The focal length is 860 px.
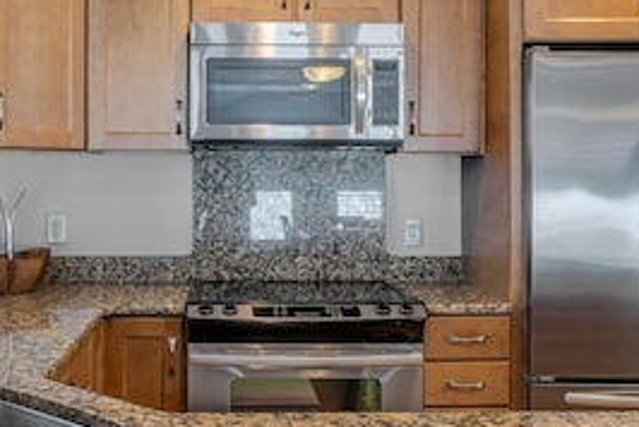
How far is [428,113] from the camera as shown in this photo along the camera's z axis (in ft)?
10.2

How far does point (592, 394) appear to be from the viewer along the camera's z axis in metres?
2.85

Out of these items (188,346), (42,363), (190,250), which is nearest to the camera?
(42,363)

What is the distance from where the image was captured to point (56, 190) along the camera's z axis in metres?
3.32

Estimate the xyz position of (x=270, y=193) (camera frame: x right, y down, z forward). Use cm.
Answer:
(-20, -8, 343)

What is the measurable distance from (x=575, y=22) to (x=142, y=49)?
1466mm

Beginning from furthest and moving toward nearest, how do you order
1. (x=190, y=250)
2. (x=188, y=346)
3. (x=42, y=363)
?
(x=190, y=250), (x=188, y=346), (x=42, y=363)

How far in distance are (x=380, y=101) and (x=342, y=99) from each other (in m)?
0.13

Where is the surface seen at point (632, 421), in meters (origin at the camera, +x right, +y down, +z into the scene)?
(0.49, 0.33, 1.44)

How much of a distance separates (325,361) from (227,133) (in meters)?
0.85

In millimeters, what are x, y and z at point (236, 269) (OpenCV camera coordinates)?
(-335, 224, 3414)

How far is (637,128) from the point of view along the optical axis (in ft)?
9.25

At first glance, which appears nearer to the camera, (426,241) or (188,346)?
(188,346)

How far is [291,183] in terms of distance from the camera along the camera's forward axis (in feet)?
11.3

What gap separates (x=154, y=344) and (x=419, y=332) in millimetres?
865

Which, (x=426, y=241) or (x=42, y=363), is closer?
(x=42, y=363)

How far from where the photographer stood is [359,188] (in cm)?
346

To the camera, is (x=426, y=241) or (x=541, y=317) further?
(x=426, y=241)

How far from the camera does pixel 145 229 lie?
3384mm

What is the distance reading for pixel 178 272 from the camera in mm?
3393

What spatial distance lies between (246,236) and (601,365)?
4.49ft

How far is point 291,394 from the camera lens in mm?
2788

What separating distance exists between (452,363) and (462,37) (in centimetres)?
115
